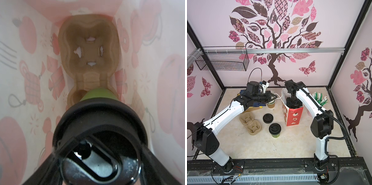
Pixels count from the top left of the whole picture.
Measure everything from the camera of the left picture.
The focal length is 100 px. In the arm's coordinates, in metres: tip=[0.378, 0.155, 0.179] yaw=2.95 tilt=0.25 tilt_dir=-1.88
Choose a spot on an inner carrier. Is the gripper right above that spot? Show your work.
Inner carrier: pixel (88, 53)
Where the gripper would land: (99, 146)
Error right in the picture ≈ -0.018 m
Error up in the picture ≈ 0.088 m
Picture right, in the arm's axes = (cos(yaw), sin(yaw)) = (cos(2.95), sin(2.95)) = (-0.982, 0.190)
Picture up, in the arm's axes = (-sin(yaw), cos(yaw)) = (-0.190, -0.982)
Move = error right · picture right + error up · picture up = -0.018 · (-0.982, 0.190) + 0.088 · (-0.190, -0.982) = (0.001, -0.090) m
Target = tip + move = (0.378, 0.155) + (0.001, -0.090) = (0.379, 0.065) m
Distance to move = √(0.001² + (-0.090)²) = 0.090 m
Lined up (within 0.02 m)? 0.090 ≥ 0.02, so no
